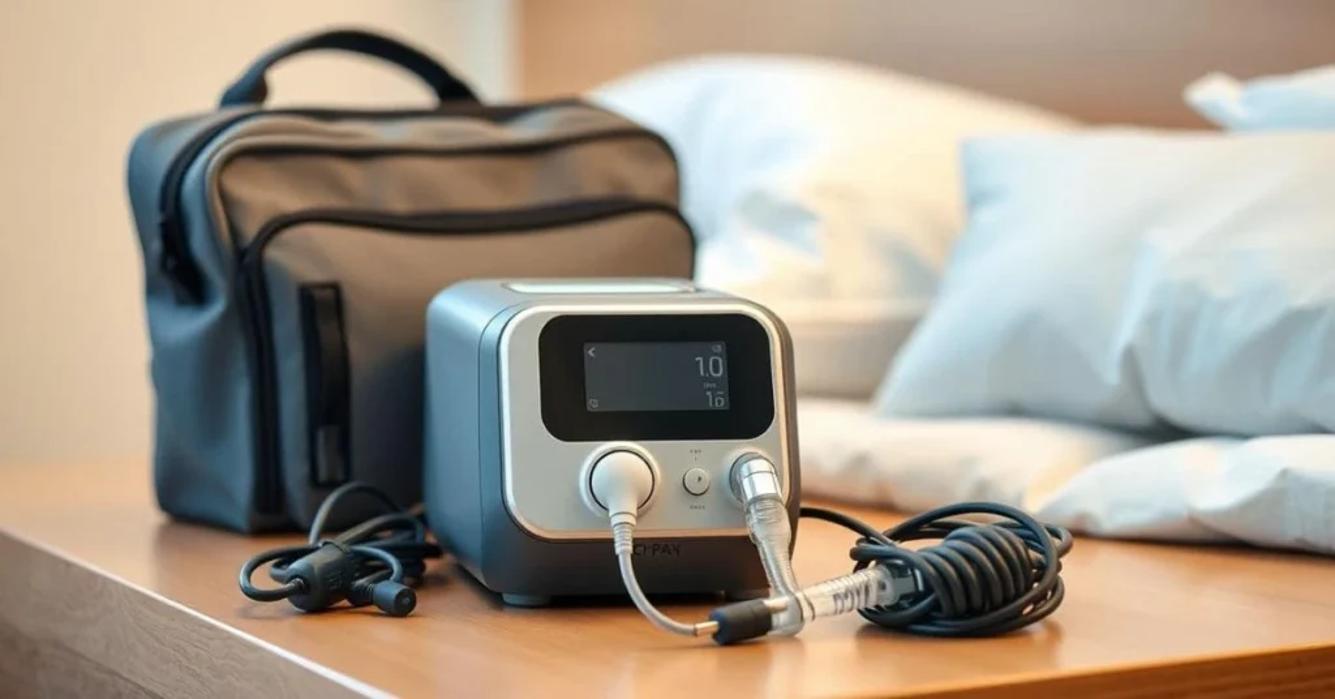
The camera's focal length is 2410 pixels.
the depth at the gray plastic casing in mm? Around 1069 mm
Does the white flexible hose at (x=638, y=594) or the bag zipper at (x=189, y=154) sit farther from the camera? The bag zipper
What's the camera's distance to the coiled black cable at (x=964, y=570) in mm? Around 1014 mm
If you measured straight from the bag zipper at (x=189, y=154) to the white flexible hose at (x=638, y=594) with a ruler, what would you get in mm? Around 457 mm
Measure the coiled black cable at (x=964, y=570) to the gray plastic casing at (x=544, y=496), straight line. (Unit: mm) Around 190 mm
